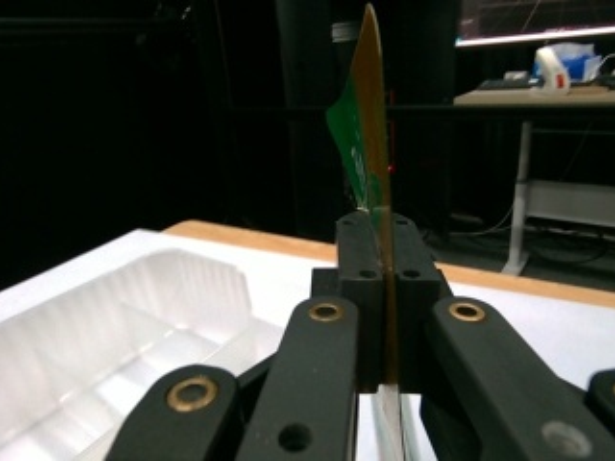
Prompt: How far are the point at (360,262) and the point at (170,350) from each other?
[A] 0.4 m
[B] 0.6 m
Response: A

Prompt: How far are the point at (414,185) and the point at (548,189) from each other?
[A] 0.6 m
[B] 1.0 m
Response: A

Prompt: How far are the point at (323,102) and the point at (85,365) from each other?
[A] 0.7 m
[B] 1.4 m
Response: B

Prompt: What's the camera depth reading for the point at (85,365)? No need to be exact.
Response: 0.4 m.

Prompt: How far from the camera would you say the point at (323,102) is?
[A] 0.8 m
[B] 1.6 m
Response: B

